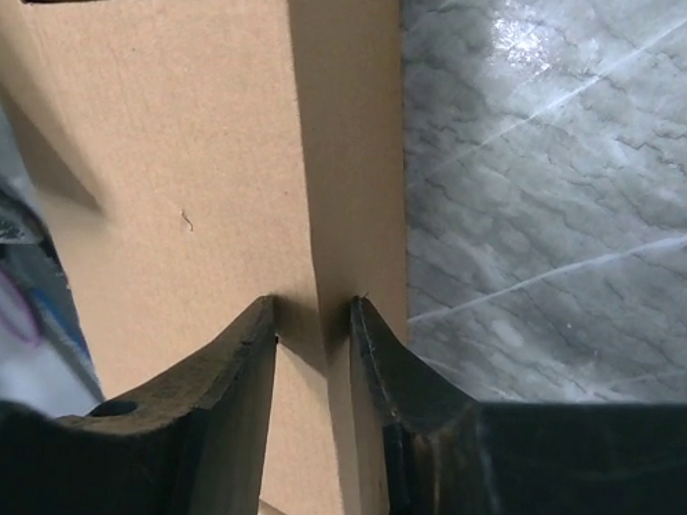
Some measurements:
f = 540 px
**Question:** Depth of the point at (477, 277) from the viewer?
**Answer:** About 6.3 inches.

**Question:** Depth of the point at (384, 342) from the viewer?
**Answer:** About 4.2 inches.

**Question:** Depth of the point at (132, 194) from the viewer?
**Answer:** About 6.3 inches.

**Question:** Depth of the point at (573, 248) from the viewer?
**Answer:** About 5.4 inches.

